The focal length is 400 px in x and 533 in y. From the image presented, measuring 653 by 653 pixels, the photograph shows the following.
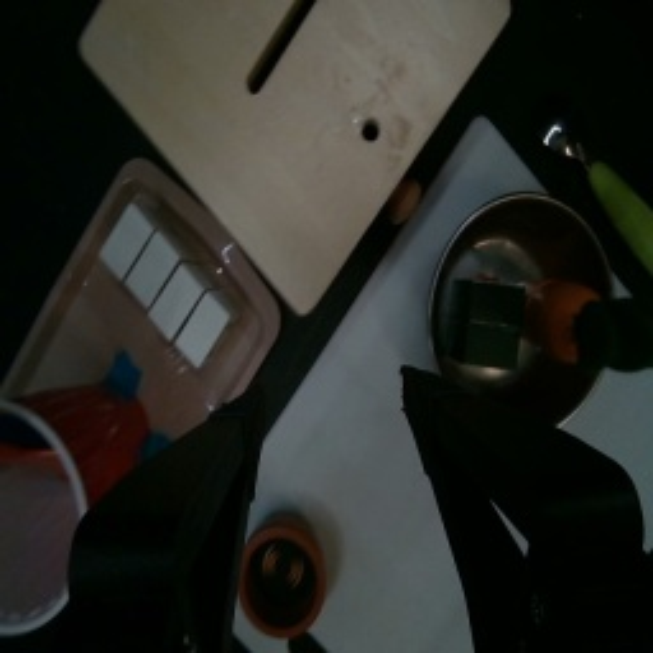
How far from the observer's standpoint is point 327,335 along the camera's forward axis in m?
0.326

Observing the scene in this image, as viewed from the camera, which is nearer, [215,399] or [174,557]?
[174,557]

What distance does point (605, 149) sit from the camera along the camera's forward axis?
310mm

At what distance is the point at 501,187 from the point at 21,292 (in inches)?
16.29

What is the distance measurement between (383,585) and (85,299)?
31.4cm

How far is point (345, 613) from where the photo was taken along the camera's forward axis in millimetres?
344

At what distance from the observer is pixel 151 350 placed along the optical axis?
1.107ft

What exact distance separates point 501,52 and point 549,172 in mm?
80

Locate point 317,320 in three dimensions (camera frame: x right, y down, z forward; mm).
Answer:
(-8, -6, 327)

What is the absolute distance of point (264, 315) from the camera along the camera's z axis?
0.321 metres

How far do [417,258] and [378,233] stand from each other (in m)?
0.034

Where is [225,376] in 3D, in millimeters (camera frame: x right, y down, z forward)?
(-85, 29, 332)

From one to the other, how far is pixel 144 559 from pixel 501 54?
0.347 metres

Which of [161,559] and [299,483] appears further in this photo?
[299,483]

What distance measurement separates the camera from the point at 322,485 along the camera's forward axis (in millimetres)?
335

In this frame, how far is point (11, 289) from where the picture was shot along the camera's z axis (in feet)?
1.158

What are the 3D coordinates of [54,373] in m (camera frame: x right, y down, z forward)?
(-0.240, 0.029, 0.348)

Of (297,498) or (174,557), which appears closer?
(174,557)

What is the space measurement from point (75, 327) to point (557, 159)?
413 mm

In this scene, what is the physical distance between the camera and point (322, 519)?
33.8cm

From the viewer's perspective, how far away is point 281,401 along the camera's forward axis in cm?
33.3
